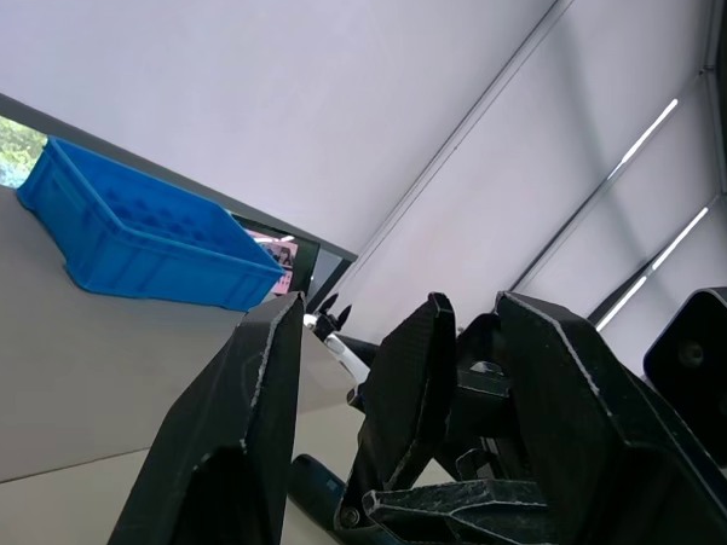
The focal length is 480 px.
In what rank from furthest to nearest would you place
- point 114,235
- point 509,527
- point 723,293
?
point 114,235
point 723,293
point 509,527

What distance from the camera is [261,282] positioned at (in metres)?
0.69

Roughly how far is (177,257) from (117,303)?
0.08 metres

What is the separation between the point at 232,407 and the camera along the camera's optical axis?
62 millimetres

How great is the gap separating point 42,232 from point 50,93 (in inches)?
8.86

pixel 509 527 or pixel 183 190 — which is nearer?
pixel 509 527

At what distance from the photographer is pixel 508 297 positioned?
92 mm

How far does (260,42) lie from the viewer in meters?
0.80

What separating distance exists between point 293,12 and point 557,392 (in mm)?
870

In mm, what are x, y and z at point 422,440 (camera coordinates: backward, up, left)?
(-98, -35, -12)

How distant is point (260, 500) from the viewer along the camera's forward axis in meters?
0.06

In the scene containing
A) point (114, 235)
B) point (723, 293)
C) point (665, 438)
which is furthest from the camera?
point (114, 235)

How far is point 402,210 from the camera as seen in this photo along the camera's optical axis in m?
1.30

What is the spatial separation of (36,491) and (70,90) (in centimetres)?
57.4

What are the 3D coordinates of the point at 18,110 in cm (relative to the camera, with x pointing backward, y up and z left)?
(-60.8, 20.7, 44.0)

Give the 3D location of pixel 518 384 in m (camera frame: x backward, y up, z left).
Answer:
(-0.083, -0.020, -0.027)

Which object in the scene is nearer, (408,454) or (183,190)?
(408,454)

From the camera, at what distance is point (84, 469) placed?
31.0 cm

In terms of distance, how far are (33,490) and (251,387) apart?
0.30 m

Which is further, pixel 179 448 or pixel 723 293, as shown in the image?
pixel 723 293

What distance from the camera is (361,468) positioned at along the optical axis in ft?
0.39

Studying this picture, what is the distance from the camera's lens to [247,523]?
2.47 inches

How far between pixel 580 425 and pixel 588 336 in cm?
1.4
